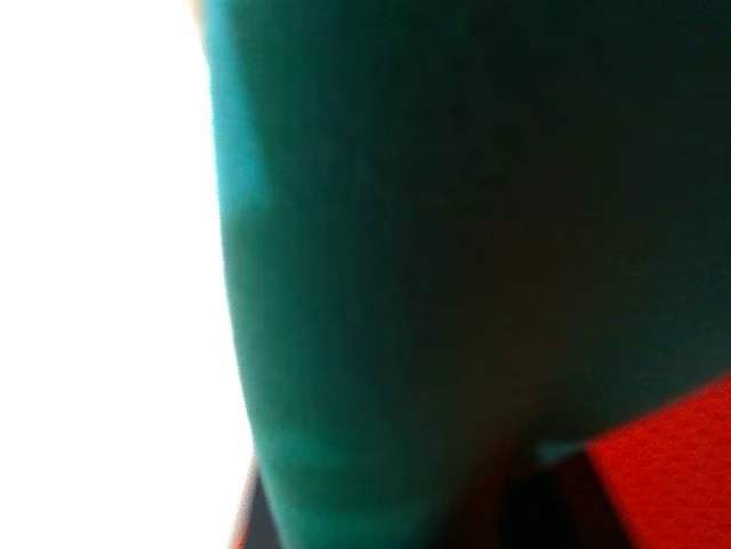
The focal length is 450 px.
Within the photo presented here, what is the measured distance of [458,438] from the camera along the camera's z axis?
0.066 metres

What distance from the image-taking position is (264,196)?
0.205 feet

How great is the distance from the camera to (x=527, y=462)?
6.5 centimetres

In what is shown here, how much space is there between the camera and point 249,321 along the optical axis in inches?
2.63

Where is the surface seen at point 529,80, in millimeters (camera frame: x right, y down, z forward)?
(23, -26, 60)

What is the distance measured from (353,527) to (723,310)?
0.065 metres

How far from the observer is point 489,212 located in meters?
0.067

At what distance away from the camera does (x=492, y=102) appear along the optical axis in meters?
0.061

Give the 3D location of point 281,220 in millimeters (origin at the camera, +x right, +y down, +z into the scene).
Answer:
(-11, -7, 63)

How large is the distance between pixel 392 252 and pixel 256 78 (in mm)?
29

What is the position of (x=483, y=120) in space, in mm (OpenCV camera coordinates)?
(17, -21, 62)

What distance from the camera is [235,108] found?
5.9cm

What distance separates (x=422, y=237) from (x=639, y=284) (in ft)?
0.106

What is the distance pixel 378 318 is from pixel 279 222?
20mm

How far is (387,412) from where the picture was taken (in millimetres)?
65

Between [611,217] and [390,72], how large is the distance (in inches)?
1.52

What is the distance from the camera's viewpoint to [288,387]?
0.063m
